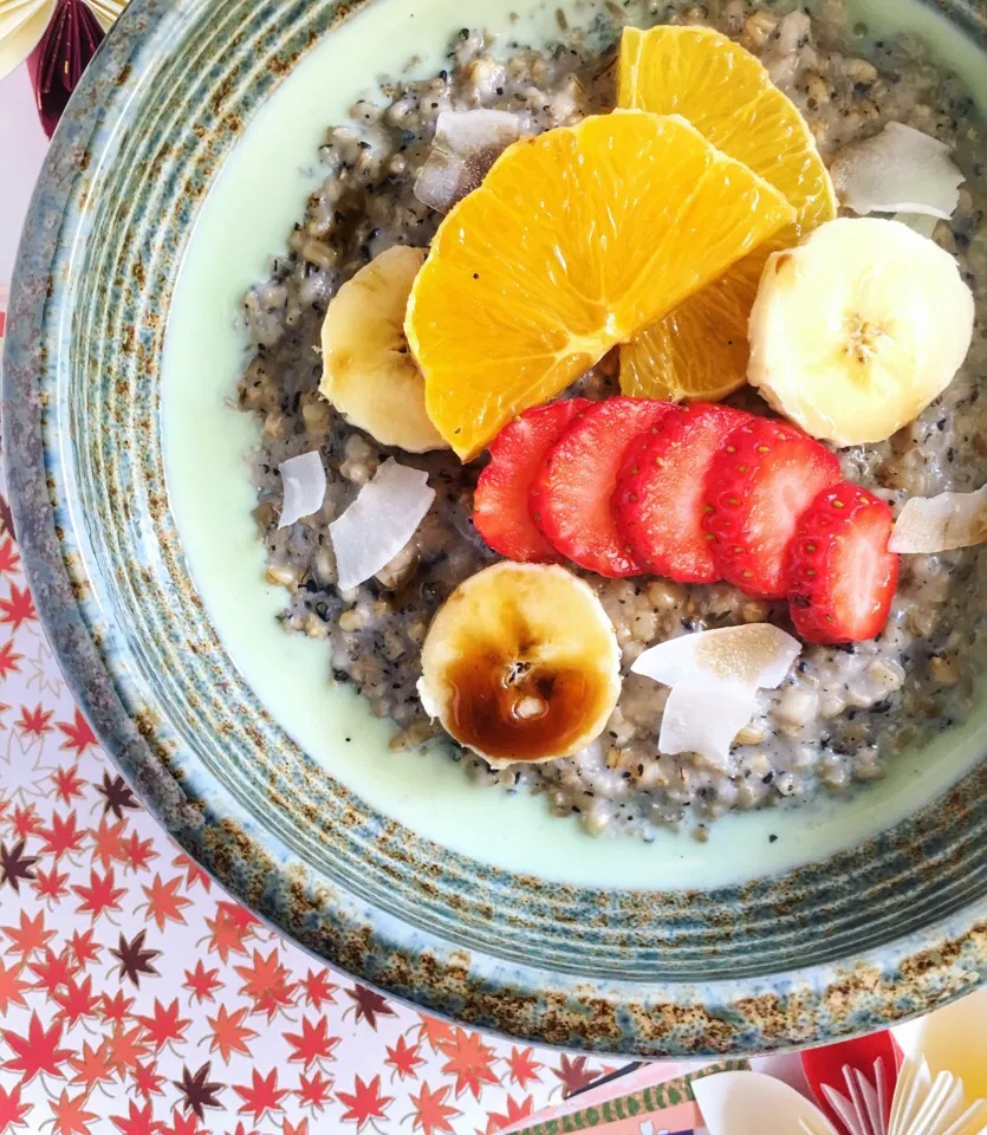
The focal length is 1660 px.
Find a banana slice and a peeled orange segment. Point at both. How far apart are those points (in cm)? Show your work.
Banana slice: at (858, 329), depth ≈ 23.6 cm
Peeled orange segment: at (571, 263), depth ≈ 23.1 cm
Offset across the image ≈ 4.2 cm
Depth offset = 23.6 - 23.1 = 0.5 cm
Straight-line distance = sqrt(offset across the image^2 + depth offset^2) = sqrt(4.2^2 + 0.5^2) = 4.2 cm
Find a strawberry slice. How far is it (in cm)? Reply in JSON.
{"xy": [674, 492], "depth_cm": 23.1}
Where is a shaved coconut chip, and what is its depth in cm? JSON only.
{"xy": [722, 656], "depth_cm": 24.0}
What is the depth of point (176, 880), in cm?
26.5
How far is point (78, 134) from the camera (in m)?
0.222
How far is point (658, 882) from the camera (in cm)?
24.3
